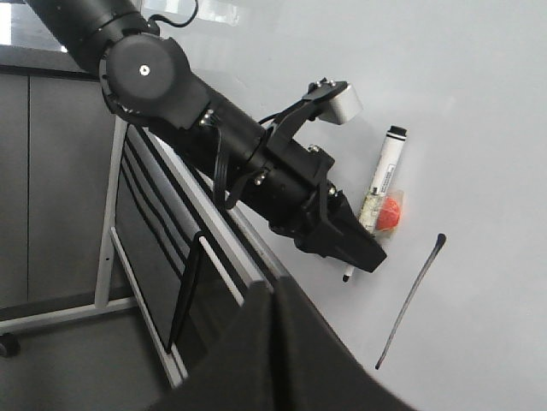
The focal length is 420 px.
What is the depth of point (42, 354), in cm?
114.1
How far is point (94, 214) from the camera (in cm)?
109.0
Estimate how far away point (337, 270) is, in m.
0.408
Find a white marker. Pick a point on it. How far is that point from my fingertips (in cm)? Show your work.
Where the fingertips would meet: pixel (279, 310), depth ≈ 11.7 cm
White marker: pixel (396, 137), depth ≈ 33.7 cm
Ahead = object depth - fingertip depth = 33.7 - 11.7 = 22.0 cm
Right of the fingertips ≈ 9.5 cm
Down from the fingertips ≈ -7.9 cm
Straight-line distance = sqrt(ahead^2 + right^2 + down^2) = sqrt(22.0^2 + 9.5^2 + (-7.9)^2) = 25.2 cm
